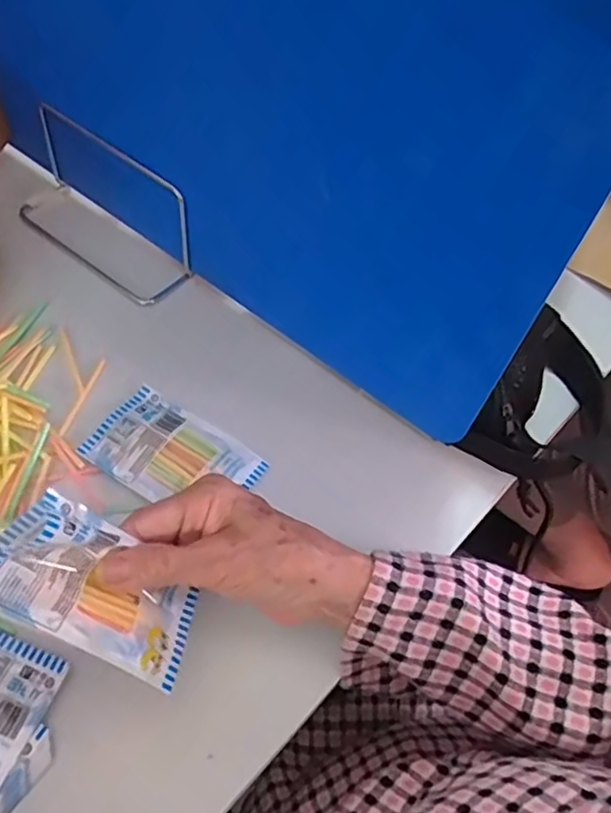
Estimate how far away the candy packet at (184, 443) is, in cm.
40.7
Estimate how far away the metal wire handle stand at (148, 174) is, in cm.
47.0
